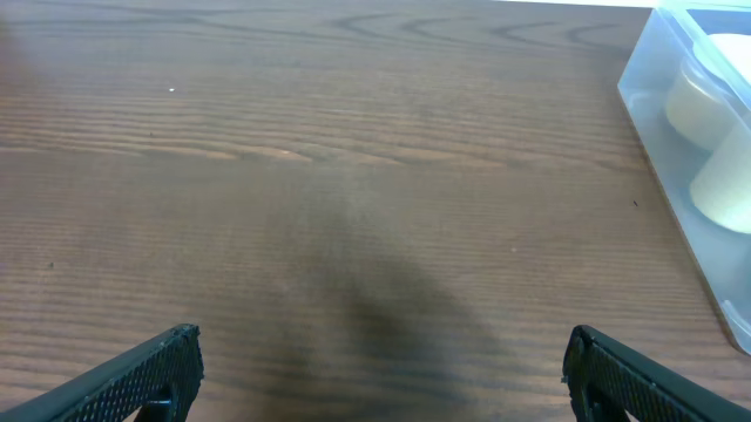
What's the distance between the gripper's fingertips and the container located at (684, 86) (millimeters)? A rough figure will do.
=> 323
